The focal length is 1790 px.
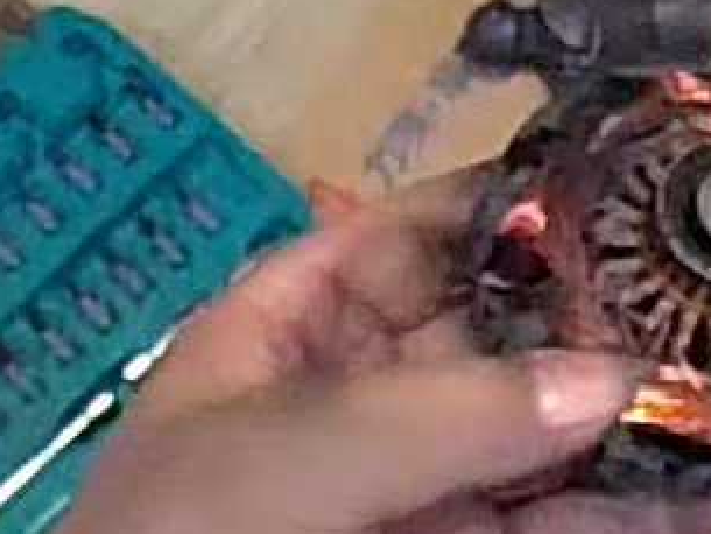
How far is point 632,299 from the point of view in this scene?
299 millimetres

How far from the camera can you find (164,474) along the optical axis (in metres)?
0.277

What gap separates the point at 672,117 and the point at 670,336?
43 millimetres

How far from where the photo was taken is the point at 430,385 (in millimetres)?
280

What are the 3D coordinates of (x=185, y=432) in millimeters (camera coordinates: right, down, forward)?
(-26, 26, 282)

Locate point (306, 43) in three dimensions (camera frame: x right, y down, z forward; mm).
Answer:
(-24, -114, 926)

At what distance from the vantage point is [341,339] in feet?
1.049

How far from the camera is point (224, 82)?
918mm

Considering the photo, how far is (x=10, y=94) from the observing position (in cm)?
90.5

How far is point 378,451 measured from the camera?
10.79 inches

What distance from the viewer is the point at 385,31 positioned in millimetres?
917

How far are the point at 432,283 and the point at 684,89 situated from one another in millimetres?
58

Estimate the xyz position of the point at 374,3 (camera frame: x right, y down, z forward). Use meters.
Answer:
(0.010, -0.135, 0.929)

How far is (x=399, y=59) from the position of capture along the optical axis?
2.970ft
